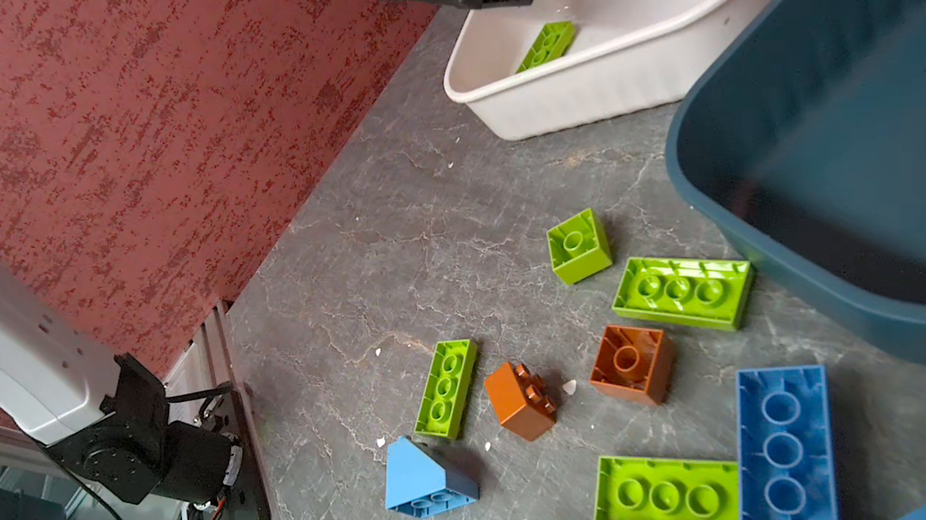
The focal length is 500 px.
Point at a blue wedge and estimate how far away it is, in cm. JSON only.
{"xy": [428, 479], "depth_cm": 28.9}
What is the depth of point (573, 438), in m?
0.277
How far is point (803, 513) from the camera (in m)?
0.186
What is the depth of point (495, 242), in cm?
38.8
